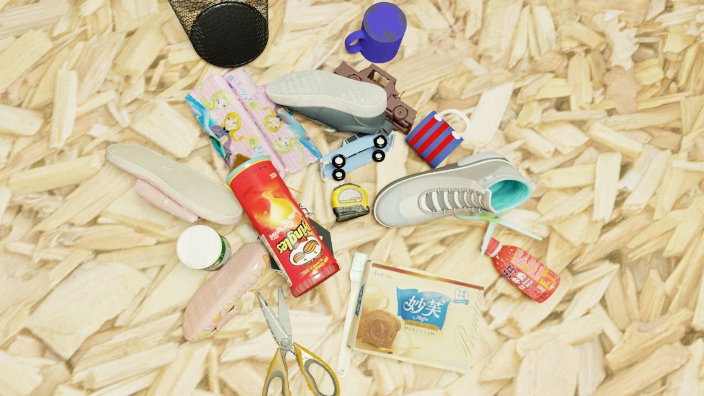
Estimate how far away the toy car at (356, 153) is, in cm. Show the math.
Opposite edges: (319, 170), (393, 135)
Real size across the line of sight ≈ 14.7 cm
Apparent size = sqrt((393 - 319)^2 + (170 - 135)^2) = 82 px
Focal length ≈ 500 px
Distance = focal length * real size / apparent size = 500 * 14.7 / 82 = 89.6 cm
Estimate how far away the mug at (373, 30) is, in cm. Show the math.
Opposite edges: (391, 3), (366, 59)
Real size across the line of sight ≈ 11.4 cm
Apparent size = sqrt((391 - 366)^2 + (59 - 3)^2) = 61 px
Distance = focal length * real size / apparent size = 500 * 11.4 / 61 = 93.4 cm
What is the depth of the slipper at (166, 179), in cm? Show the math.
Opposite edges: (107, 148), (242, 216)
Real size across the line of sight ≈ 25.0 cm
Apparent size = sqrt((242 - 107)^2 + (216 - 148)^2) = 151 px
Distance = focal length * real size / apparent size = 500 * 25.0 / 151 = 82.8 cm
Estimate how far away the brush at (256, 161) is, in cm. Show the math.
Opposite edges: (226, 185), (301, 191)
Real size across the line of sight ≈ 12.7 cm
Apparent size = sqrt((301 - 226)^2 + (191 - 185)^2) = 75 px
Distance = focal length * real size / apparent size = 500 * 12.7 / 75 = 84.7 cm
